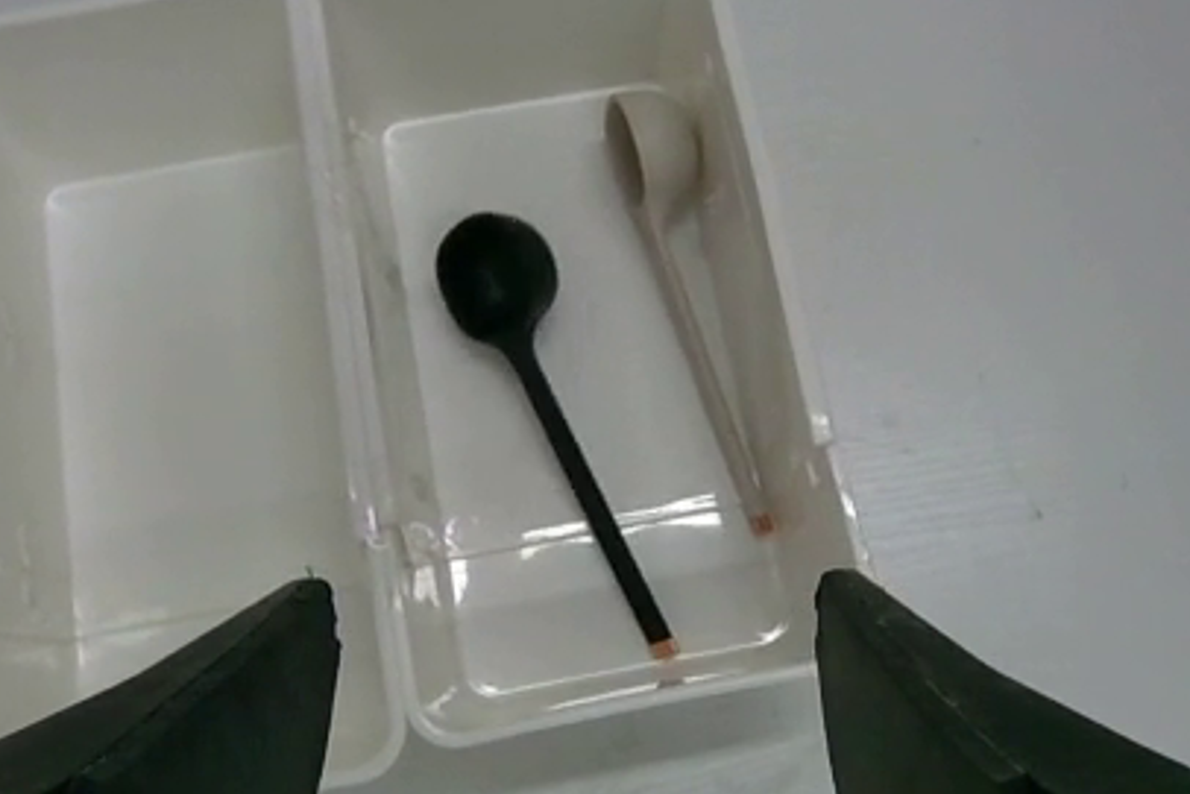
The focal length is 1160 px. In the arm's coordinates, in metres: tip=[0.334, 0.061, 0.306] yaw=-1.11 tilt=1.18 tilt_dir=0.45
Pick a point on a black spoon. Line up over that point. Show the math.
Black spoon: at (496, 265)
Going straight down, the gripper lands at: (590, 717)
Error right in the image ~ -0.034 m
Error up in the image ~ 0.167 m
Image right, in the arm's axes = (cos(yaw), sin(yaw)) = (cos(-1.11), sin(-1.11)) = (0.445, -0.896)
Image up, in the arm's axes = (-sin(yaw), cos(yaw)) = (0.896, 0.445)
Move = error right * image right + error up * image up = -0.034 * (0.445, -0.896) + 0.167 * (0.896, 0.445) = (0.135, 0.105) m
New position = tip + move = (0.334, 0.061) + (0.135, 0.105) = (0.469, 0.166) m
Length of the move = sqrt(0.135**2 + 0.105**2) = 0.171 m
Lined up already (within 0.02 m)? 0.171 >= 0.02, so no
